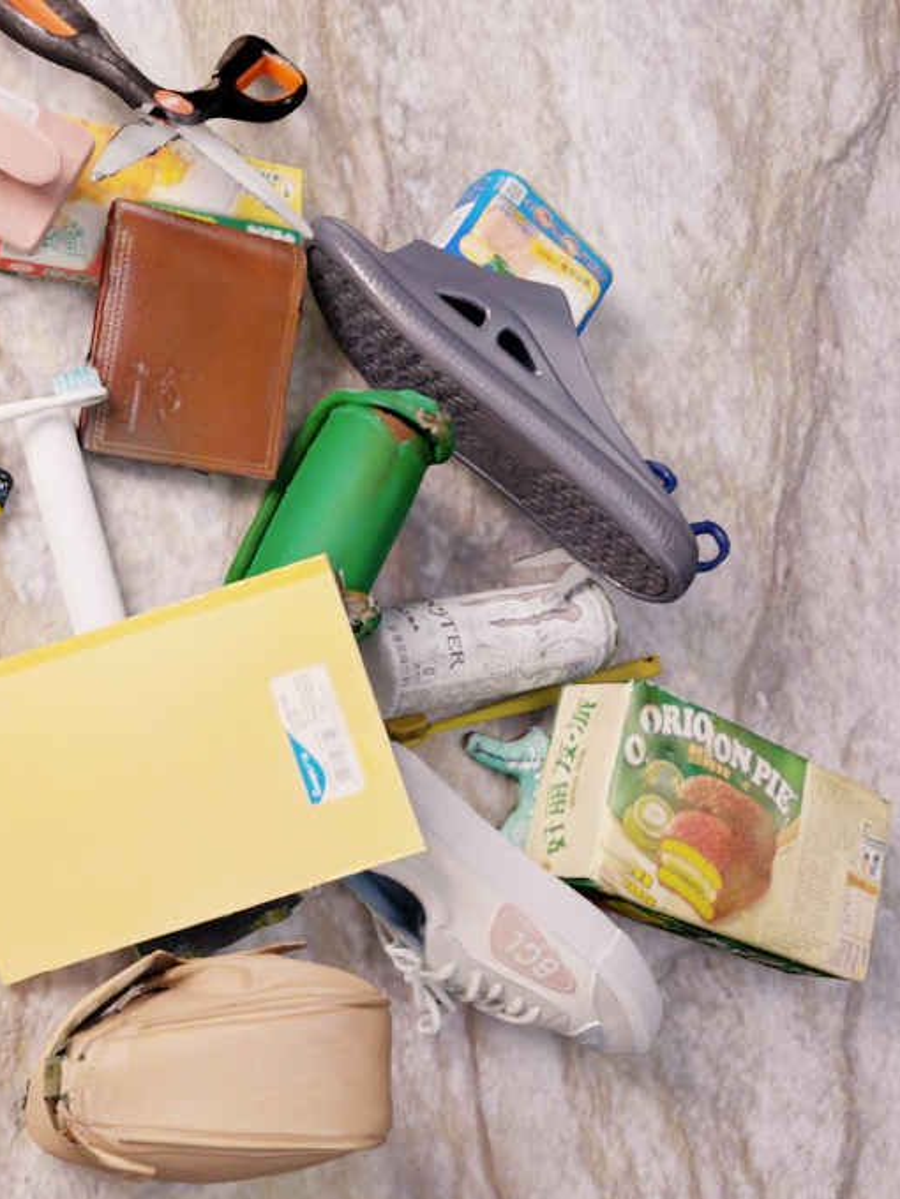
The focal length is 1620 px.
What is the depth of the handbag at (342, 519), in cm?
80.1
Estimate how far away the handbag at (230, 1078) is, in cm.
69.8
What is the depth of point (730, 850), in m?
0.89
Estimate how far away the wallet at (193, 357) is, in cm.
79.8
